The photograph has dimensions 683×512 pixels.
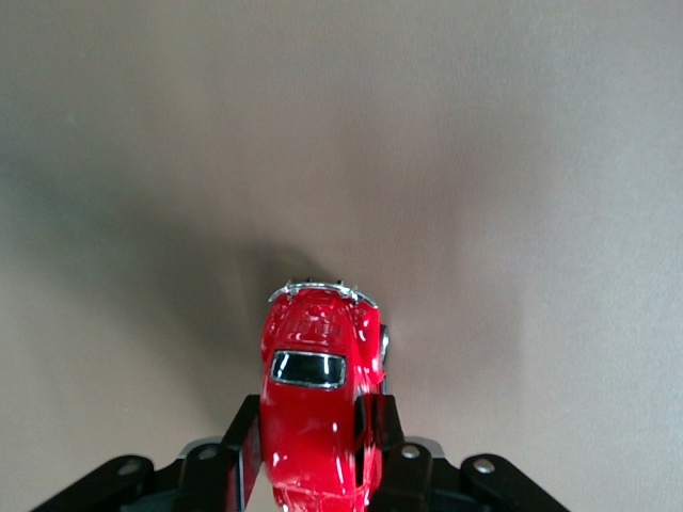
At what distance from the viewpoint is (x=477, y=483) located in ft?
0.329

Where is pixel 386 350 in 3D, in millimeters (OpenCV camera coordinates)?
(16, 34, 157)

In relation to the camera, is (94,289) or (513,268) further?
(94,289)

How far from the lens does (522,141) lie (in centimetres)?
12.7

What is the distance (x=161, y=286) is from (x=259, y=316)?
0.148 ft

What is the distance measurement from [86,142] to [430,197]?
13.5 centimetres

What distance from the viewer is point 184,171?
0.514ft

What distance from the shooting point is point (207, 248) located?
6.45 inches

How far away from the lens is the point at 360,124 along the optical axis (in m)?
0.137

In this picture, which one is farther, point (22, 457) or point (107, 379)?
point (22, 457)

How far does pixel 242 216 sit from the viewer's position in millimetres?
156

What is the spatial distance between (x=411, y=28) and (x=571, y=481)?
17.3 centimetres

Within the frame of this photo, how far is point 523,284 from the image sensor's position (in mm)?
140

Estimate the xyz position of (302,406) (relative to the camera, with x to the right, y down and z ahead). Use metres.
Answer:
(-0.014, 0.047, 0.132)

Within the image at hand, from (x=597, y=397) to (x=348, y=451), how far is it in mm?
91

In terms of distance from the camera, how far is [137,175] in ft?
0.530

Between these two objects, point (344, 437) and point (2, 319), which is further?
point (2, 319)
